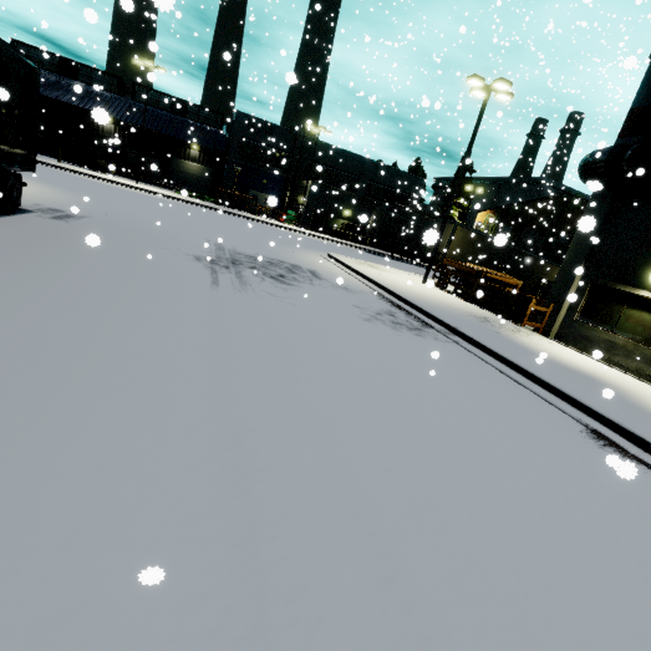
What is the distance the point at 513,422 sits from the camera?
626 cm

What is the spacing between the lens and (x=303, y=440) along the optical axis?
422 cm

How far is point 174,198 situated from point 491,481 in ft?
121

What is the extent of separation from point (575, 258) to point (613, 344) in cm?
373

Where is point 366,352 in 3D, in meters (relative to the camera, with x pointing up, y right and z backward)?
(-0.56, 0.83, -7.84)

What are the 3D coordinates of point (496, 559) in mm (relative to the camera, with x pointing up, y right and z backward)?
(-1969, 1437, -3164)

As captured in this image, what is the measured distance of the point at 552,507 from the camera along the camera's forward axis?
414cm

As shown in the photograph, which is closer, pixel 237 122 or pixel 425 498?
pixel 425 498

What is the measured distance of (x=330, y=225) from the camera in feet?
147

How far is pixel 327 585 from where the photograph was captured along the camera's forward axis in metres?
2.56

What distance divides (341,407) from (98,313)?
13.2 feet

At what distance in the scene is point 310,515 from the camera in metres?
3.15

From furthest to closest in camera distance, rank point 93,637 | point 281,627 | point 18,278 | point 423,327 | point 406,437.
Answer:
point 423,327, point 18,278, point 406,437, point 281,627, point 93,637

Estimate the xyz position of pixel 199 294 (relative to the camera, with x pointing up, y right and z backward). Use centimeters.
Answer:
(64, -268, -877)

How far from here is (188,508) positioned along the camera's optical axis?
2945 millimetres

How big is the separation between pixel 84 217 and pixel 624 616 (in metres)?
16.8

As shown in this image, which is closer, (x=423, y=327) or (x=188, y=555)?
(x=188, y=555)

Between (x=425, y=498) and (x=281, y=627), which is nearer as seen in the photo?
(x=281, y=627)

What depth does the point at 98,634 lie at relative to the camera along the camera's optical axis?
200cm

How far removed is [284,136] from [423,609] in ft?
169

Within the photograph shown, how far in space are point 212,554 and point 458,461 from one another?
310cm

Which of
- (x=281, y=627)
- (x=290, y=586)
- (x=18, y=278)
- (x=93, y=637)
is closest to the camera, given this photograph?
(x=93, y=637)

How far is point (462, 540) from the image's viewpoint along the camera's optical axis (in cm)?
329
